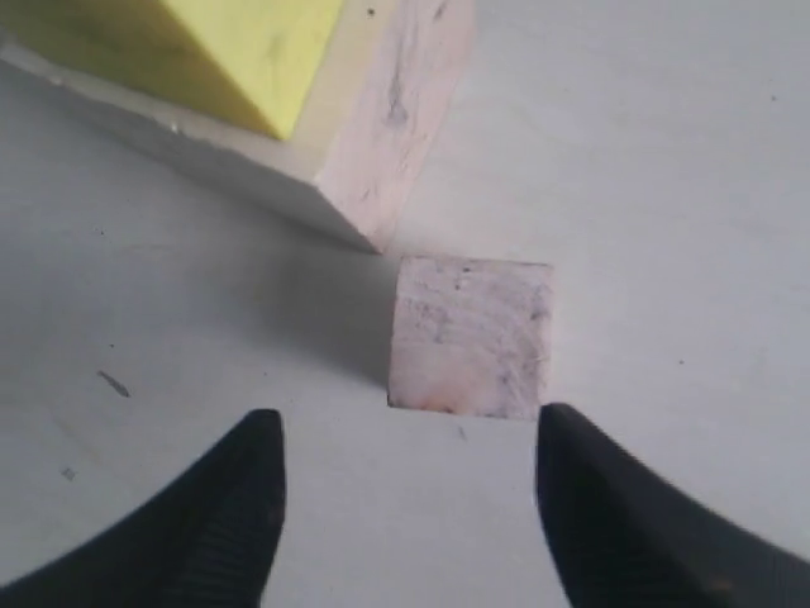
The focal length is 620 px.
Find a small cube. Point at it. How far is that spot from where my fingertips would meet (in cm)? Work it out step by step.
Where the fingertips would meet: at (410, 454), depth ≈ 12.0 cm
Small cube: at (471, 337), depth ≈ 15.5 cm
Forward = object depth - fingertip depth = 15.5 - 12.0 = 3.5 cm
Right of the fingertips ≈ 1.6 cm
Down from the fingertips ≈ -1.9 cm
Distance = √(forward² + right² + down²) = √(3.5² + 1.6² + (-1.9)²) = 4.3 cm
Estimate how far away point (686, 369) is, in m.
0.18
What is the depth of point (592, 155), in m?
0.20
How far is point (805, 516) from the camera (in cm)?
17.4
